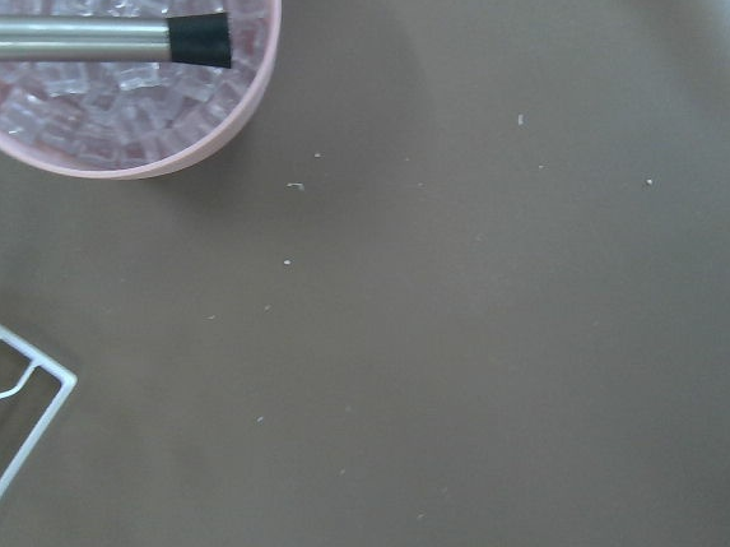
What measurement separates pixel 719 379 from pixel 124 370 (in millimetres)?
409

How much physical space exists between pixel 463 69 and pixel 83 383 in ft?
1.128

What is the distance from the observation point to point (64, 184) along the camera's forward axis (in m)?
0.416

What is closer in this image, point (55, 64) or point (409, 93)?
point (55, 64)

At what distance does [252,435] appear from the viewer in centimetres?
40.5

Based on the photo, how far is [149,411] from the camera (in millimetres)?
405

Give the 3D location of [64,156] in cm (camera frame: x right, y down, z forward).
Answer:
(-17.9, -7.0, 35.2)

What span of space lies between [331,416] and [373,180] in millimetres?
166

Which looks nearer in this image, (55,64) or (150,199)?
(55,64)

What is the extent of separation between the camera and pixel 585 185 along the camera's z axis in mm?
417

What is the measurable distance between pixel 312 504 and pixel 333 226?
0.622 feet

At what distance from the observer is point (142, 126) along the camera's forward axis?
1.198 ft

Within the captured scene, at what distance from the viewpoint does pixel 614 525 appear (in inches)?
15.81

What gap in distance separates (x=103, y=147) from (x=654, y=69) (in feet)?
1.242

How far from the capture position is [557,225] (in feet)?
1.362

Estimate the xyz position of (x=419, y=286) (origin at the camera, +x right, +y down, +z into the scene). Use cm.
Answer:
(3.8, 0.9, 41.2)

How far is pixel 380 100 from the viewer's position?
0.421 meters

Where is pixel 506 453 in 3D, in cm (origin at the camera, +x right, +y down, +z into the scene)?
(9.6, 12.2, 40.4)

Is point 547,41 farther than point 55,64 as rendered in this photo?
Yes

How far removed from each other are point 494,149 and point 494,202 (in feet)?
0.123

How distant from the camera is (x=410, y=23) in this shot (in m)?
0.425
